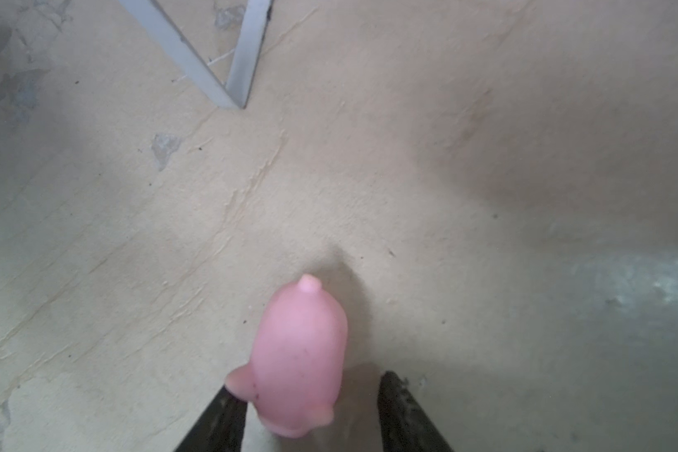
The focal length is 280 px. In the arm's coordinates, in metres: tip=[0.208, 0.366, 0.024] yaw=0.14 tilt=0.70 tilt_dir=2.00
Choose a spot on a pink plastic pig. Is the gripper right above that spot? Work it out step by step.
Pink plastic pig: at (289, 380)
Spot straight below the gripper: (310, 392)
Gap right in the picture: about -0.003 m
Gap up in the picture: about 0.007 m
Picture right, in the arm's axes = (cos(yaw), sin(yaw)) = (cos(0.14), sin(0.14)) = (0.990, 0.140)
Picture up, in the arm's axes = (-sin(yaw), cos(yaw)) = (-0.140, 0.990)
Move = gap right * picture right + gap up * picture up = -0.003 * (0.990, 0.140) + 0.007 * (-0.140, 0.990) = (-0.004, 0.007) m
Goal = tip + move = (0.208, 0.366) + (-0.004, 0.007) = (0.204, 0.373) m
Distance to move = sqrt((-0.004)^2 + 0.007^2) = 0.008 m
Lined up (within 0.02 m)? 0.008 < 0.02, so yes
